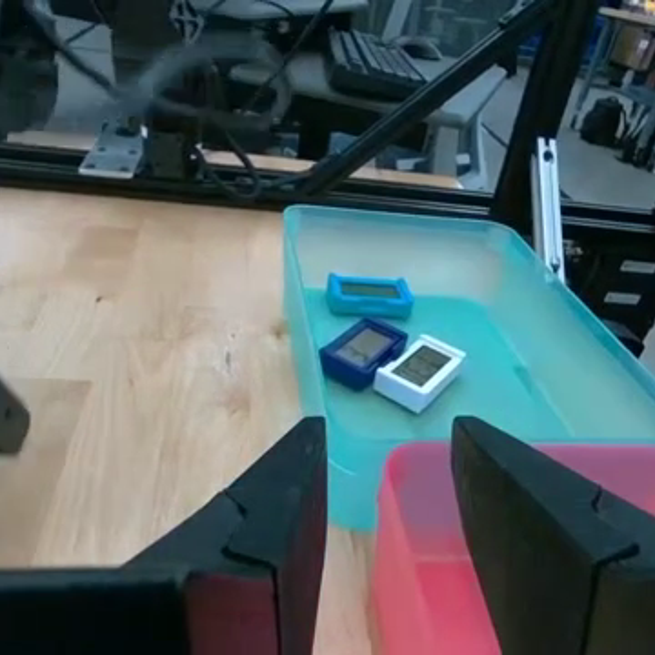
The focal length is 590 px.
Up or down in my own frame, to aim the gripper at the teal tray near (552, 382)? You'd move down.
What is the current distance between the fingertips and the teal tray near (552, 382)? 32 centimeters, roughly.
